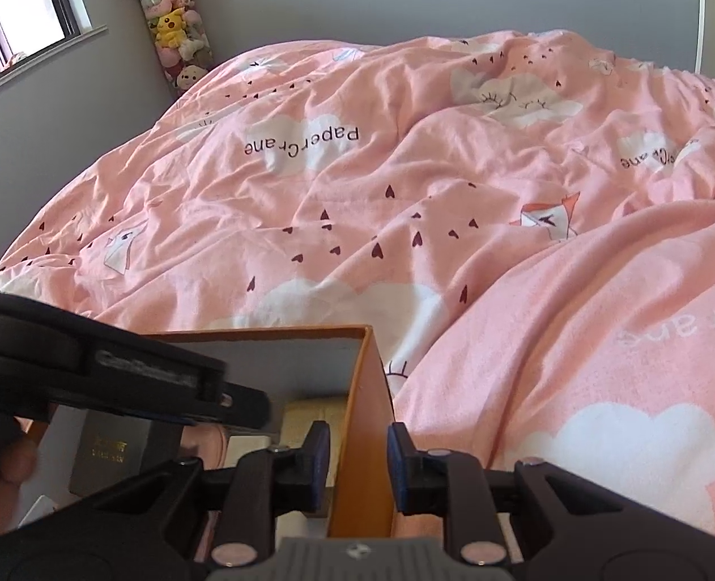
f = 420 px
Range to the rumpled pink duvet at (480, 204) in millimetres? 424 millimeters
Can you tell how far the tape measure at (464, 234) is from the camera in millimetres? not in the image
